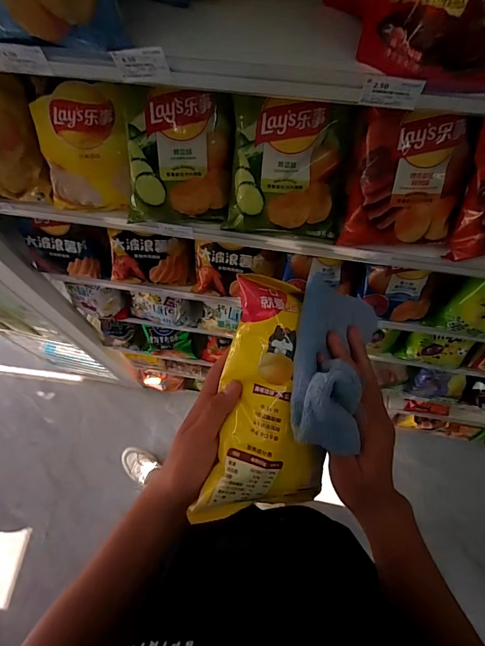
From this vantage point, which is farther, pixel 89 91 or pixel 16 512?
pixel 16 512

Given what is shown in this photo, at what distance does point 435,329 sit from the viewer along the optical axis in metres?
0.723

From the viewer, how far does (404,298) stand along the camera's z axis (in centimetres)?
67.1

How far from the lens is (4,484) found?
1465mm

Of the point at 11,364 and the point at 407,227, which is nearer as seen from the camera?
the point at 407,227

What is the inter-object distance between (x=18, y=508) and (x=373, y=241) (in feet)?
5.273

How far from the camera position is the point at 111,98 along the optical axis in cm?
46.5

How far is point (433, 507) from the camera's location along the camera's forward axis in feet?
4.717

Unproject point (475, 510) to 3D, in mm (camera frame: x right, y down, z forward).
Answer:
(871, 703, 1406)

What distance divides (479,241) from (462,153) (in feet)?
0.367

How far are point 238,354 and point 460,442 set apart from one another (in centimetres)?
143.6

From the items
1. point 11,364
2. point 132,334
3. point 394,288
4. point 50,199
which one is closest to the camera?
point 50,199

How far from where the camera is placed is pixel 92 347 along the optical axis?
1.151 m

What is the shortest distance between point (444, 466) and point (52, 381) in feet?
5.366

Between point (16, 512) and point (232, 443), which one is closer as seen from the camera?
point (232, 443)

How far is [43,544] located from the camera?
54.53 inches

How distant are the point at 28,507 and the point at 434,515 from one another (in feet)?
5.070

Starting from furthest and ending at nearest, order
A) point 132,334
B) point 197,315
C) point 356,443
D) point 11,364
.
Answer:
1. point 11,364
2. point 132,334
3. point 197,315
4. point 356,443

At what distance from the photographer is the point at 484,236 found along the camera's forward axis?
1.566 feet

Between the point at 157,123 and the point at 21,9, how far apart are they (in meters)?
0.162

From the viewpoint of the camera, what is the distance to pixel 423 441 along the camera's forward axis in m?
1.469

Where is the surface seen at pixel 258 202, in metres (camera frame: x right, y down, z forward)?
(0.021, -0.159, 0.497)

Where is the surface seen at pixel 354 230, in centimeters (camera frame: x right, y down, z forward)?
(15.1, -12.5, 50.8)
